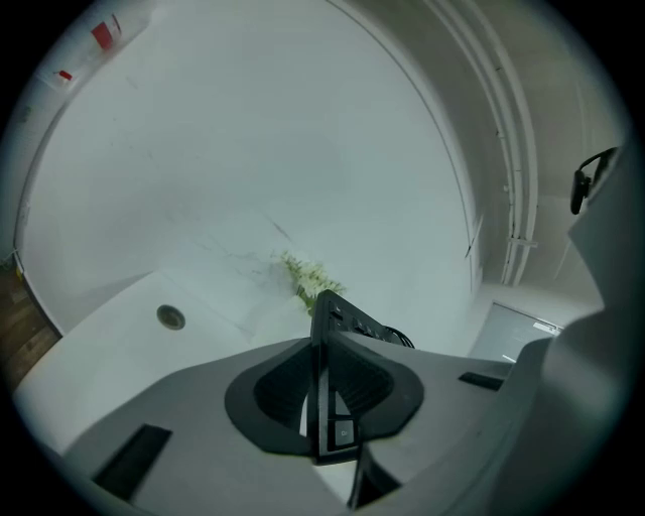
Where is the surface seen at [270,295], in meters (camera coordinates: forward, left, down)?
(0.436, 0.159, 0.114)

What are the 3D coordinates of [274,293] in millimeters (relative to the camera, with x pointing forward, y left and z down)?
(440, 148, 108)

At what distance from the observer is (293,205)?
1.367 ft

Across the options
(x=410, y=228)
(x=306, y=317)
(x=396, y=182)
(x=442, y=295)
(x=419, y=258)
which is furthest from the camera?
(x=442, y=295)

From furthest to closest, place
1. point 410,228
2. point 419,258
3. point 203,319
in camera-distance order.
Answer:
point 419,258
point 410,228
point 203,319

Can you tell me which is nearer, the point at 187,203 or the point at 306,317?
the point at 187,203

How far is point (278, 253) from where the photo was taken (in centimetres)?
42.5

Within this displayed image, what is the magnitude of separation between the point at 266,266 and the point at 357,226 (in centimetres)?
33.0

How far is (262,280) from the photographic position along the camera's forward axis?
16.48 inches

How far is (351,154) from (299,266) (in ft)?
1.352

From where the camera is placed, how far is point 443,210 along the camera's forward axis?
78.6 centimetres

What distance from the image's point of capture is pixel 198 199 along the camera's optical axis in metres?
0.307

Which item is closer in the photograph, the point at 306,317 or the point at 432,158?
the point at 306,317

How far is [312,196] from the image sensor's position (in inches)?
17.10

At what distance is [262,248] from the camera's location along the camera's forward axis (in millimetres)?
403

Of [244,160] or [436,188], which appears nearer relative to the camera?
[244,160]

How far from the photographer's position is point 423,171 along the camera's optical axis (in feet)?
2.089

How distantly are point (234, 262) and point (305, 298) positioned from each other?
8.54 inches

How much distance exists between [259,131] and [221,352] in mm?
675

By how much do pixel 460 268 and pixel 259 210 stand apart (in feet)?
5.270

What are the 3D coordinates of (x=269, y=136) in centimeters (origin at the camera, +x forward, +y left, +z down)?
(34.4, 15.0, -33.9)

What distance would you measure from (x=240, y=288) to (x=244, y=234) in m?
0.153

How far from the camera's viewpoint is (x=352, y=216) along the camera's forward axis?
506mm
